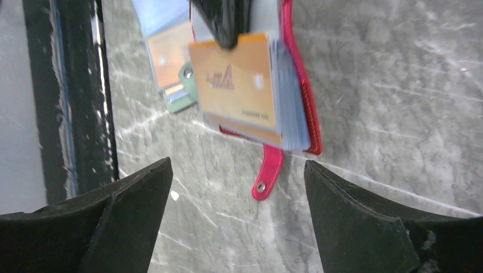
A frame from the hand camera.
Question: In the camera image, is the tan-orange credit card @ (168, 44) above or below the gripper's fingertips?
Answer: above

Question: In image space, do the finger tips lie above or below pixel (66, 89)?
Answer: below

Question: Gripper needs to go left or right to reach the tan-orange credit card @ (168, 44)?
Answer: left

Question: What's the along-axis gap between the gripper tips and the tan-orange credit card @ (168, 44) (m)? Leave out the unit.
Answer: 0.143

